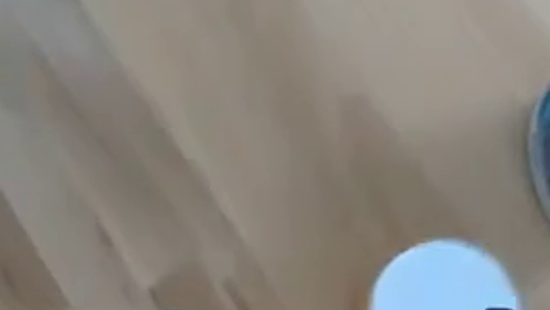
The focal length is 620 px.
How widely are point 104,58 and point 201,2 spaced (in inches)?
7.15

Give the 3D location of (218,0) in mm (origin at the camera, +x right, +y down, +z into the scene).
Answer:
(-25, -66, 279)

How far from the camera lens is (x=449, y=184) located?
258mm

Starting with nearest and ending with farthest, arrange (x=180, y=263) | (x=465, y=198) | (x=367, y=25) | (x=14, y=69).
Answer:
(x=465, y=198) → (x=367, y=25) → (x=180, y=263) → (x=14, y=69)

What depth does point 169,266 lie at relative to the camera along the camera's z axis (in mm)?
399

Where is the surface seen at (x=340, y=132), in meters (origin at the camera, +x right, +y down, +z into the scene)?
(0.028, -0.009, 0.263)

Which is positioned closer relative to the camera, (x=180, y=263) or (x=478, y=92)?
(x=478, y=92)

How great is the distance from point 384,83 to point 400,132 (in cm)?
2.3

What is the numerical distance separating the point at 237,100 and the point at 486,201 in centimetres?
11.2

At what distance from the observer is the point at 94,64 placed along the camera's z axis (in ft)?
1.43

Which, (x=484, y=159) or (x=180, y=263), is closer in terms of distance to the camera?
(x=484, y=159)

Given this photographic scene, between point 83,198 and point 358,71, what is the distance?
22.4 centimetres

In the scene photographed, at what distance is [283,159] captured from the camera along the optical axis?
26.0 centimetres

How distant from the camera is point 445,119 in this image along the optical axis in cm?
26.5

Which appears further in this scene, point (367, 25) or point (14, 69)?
point (14, 69)

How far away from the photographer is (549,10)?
0.914 ft

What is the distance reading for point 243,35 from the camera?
0.28 metres

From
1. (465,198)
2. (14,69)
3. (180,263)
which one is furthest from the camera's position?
(14,69)

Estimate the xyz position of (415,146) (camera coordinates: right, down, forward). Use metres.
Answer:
(0.059, -0.003, 0.262)

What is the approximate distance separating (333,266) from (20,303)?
240mm

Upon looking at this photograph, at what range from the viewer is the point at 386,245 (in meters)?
0.25

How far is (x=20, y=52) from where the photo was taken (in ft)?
1.43

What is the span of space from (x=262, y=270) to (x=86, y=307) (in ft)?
0.63
